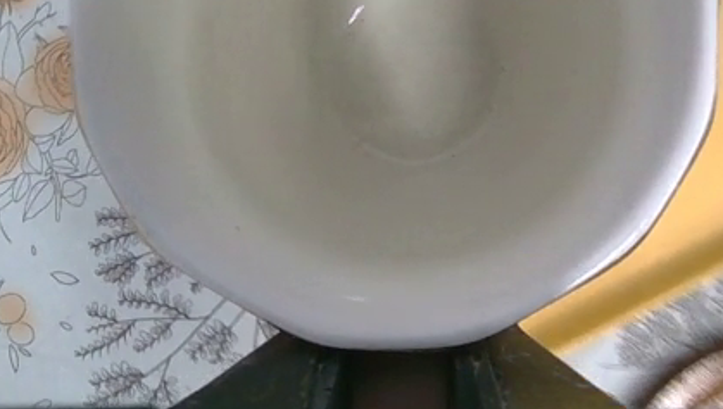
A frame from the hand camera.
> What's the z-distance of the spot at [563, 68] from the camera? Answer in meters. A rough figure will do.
~0.10 meters
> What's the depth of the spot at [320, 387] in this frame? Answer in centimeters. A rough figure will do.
~8 centimeters
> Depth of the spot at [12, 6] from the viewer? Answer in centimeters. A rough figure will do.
~27 centimeters
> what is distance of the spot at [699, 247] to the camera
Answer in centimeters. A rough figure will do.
~24 centimeters
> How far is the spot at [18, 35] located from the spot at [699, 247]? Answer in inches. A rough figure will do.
~10 inches
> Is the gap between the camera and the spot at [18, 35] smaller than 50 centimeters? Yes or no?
yes
